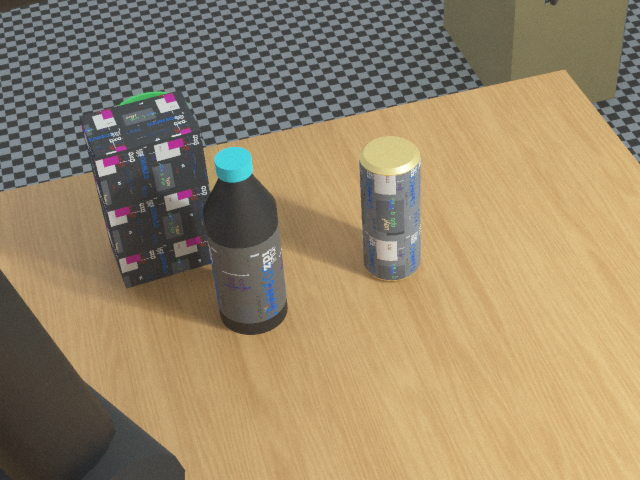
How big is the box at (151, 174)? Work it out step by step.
Physical span ≈ 16.8 cm
Opposite edges: (134, 102), (176, 273)
Apparent span = √((176 - 134)² + (273 - 102)²) = 176 px
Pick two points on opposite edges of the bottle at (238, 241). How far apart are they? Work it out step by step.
Physical span ≈ 6.0 cm
Opposite edges: (208, 245), (279, 236)
Apparent span = √((279 - 208)² + (245 - 236)²) = 72 px
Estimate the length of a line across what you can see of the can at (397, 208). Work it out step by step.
Physical span ≈ 5.1 cm
Opposite edges: (361, 208), (419, 208)
Apparent span = 419 - 361 = 58 px
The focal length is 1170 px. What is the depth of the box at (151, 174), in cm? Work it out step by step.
Depth = focal length × physical span / apparent span = 1170 × 16.8 / 176 = 111.7 cm
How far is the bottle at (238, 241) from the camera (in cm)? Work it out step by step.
Depth = focal length × physical span / apparent span = 1170 × 6.0 / 72 = 97.5 cm
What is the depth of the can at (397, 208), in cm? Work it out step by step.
Depth = focal length × physical span / apparent span = 1170 × 5.1 / 58 = 102.9 cm
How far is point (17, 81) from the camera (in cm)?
270.0
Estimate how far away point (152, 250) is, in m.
1.08
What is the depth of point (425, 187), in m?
1.18
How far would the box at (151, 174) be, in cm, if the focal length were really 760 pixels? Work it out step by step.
Depth = focal length × physical span / apparent span = 760 × 16.8 / 176 = 72.5 cm
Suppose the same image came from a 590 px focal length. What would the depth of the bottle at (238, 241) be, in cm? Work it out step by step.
Depth = focal length × physical span / apparent span = 590 × 6.0 / 72 = 49.2 cm
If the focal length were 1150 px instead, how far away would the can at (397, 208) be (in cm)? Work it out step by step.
Depth = focal length × physical span / apparent span = 1150 × 5.1 / 58 = 101.1 cm
